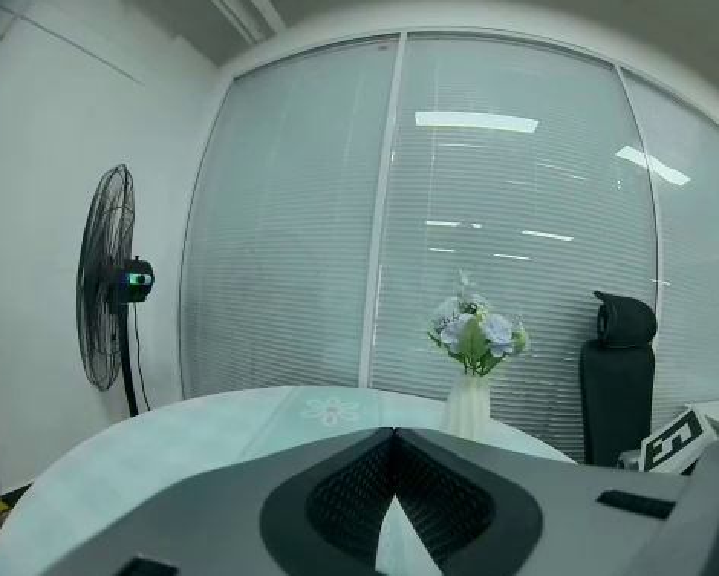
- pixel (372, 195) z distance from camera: 819 mm
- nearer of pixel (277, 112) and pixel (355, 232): pixel (355, 232)
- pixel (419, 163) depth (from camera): 769 mm
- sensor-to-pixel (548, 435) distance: 533 mm
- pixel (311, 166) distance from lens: 921 mm
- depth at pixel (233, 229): 1044 mm
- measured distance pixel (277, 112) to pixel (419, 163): 807 mm
